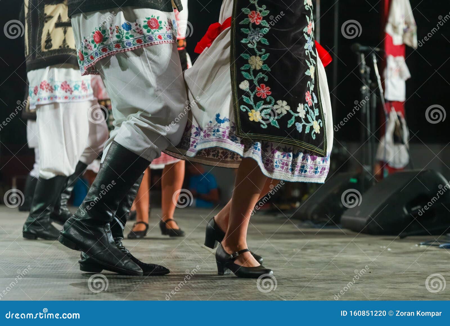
<question>Is the white trousers of background dancer at (67,137) small enough across to fit a 0.28 m opening?</question>
<answer>No.</answer>
<question>Is the woman's black high-heel shoe at (219,237) small enough across to fit a 0.2 m opening?</question>
<answer>Yes.</answer>
<question>Is it the white trousers of background dancer at (67,137) or the black leather boot at (104,211) that's farther from the camera? Tell me briefly.</question>
<answer>The white trousers of background dancer lies farther out.</answer>
<question>Sanity check: how long is the woman's black high-heel shoe at (219,237) really? Tell me briefly.</question>
<answer>Maybe 0.25 m.</answer>
<question>Tell me the distance from the viewpoint to the woman's black high-heel shoe at (219,237). Tell me briefly.</question>
<answer>About 2.91 m from the camera.</answer>
